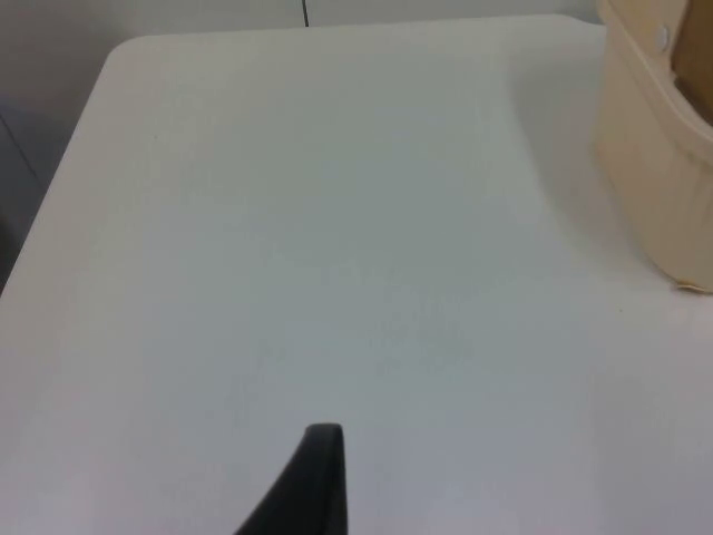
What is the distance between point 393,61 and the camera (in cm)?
70.1

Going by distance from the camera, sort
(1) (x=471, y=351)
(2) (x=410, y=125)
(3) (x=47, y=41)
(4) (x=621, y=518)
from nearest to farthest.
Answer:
1. (4) (x=621, y=518)
2. (1) (x=471, y=351)
3. (2) (x=410, y=125)
4. (3) (x=47, y=41)

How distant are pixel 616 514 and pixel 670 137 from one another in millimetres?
230

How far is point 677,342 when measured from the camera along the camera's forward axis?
45.9 centimetres

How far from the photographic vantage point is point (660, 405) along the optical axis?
42.9cm

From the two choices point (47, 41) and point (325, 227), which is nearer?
point (325, 227)

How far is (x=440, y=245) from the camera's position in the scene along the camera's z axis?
20.79 inches

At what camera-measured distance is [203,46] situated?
29.32 inches

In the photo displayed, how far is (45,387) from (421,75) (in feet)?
1.46

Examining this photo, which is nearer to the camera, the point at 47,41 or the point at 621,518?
the point at 621,518

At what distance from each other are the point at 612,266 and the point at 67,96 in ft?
2.19

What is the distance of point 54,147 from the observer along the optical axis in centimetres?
89.7

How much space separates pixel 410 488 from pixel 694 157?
259 millimetres

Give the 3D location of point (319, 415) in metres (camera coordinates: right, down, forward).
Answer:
(-0.026, 0.086, 0.435)

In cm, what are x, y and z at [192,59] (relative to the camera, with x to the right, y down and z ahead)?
(-17.8, -23.3, 72.7)

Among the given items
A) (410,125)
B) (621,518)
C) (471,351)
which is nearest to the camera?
(621,518)

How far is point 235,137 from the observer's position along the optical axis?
2.083 feet

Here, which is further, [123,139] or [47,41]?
[47,41]

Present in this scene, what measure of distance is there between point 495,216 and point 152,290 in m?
0.27

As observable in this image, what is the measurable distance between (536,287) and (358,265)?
0.434 feet

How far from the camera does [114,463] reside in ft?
1.38

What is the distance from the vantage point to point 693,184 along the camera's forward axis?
16.76 inches

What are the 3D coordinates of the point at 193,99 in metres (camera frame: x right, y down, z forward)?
(-0.165, -0.178, 0.679)
